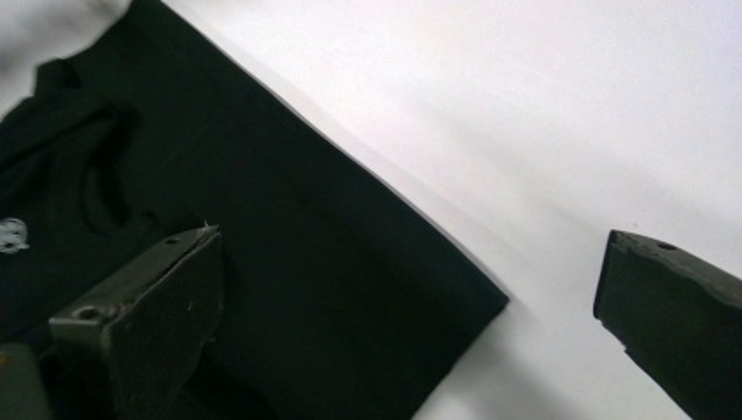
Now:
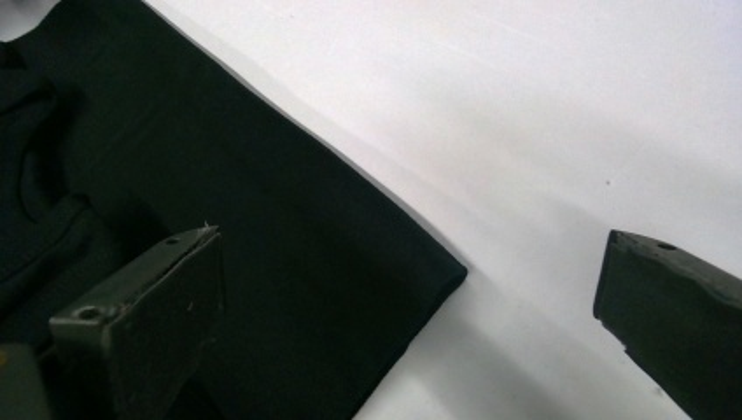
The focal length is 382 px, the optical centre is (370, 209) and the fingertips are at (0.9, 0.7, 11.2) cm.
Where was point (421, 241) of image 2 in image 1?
[467, 270]
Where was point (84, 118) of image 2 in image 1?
[140, 136]
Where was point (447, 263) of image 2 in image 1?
[490, 291]
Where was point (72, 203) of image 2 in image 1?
[144, 221]
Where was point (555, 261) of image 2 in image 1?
[588, 292]
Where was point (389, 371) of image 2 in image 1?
[433, 391]
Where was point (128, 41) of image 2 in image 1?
[181, 65]
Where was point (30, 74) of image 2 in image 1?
[89, 93]
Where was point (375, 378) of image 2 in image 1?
[422, 396]
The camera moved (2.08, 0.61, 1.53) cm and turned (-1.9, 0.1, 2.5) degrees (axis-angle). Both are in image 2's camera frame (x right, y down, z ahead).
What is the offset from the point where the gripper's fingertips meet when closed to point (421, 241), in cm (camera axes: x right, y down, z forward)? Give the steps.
Match in image 1: (467, 270)
Lens distortion: small
Corrected for the turn = (467, 270) rotated by (1.9, -0.1, -2.5) degrees = (468, 253)
Disparity in x = 468 - 421 = 47 px
Pixels from centre = 468 - 370 = 98 px
Depth = (focal length × move right - pixels from centre × move ahead) / disparity = (382 × 2.08 - 98 × 1.53) / 47 = (794.56 - 149.94) / 47 = 644.62 / 47 = 13.7 cm
Right of the camera = (x - centre x) × depth / focal length = (421 - 370) × 13.7 / 382 = 1.8 cm
Down from the camera = (y - centre y) × depth / focal length = (241 - 209) × 13.7 / 382 = 1.1 cm
From the fingertips = (right, down, depth) - fingertips = (1.8, 1.1, 13.7) - (0.9, 0.7, 11.2) = (0.9, 0.4, 2.5) cm
Between the fingers? no
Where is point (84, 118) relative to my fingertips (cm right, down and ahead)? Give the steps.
Match in image 1: (140, 136)
Lens distortion: small
Corrected for the turn = (140, 136) rotated by (1.9, -0.1, -2.5) degrees = (134, 133)
Disparity in x = 134 - 84 = 50 px
Pixels from centre = 134 - 370 = -236 px
Depth = (focal length × move right - pixels from centre × move ahead) / disparity = (382 × 2.08 - (-236) × 1.53) / 50 = (794.56 - (-361.08)) / 50 = 1155.64 / 50 = 23.1 cm
Right of the camera ≈ -17.5 cm
Down from the camera ≈ -5.6 cm
From the fingertips = (right, down, depth) - fingertips = (-17.5, -5.6, 23.1) - (0.9, 0.7, 11.2) = (-18.4, -6.3, 11.9) cm
Between the fingers? no
